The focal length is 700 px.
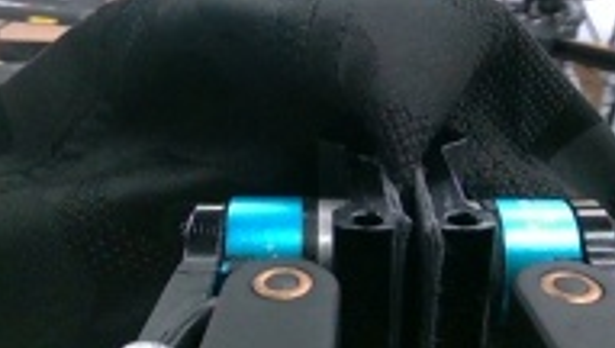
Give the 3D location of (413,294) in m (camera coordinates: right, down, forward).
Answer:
(0.013, 0.015, 0.089)

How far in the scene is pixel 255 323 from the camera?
0.067 metres

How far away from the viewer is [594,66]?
1192 millimetres

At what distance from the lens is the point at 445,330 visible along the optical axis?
87mm

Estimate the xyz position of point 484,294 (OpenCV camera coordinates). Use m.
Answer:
(0.022, 0.015, 0.085)

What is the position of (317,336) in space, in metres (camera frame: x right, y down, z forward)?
(0.001, 0.015, 0.065)

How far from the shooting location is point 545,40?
1239 millimetres

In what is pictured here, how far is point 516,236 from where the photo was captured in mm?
86

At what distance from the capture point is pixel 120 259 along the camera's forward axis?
117 millimetres

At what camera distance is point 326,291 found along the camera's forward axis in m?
0.071

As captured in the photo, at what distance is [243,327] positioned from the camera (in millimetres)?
67

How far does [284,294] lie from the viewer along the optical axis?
7.1cm
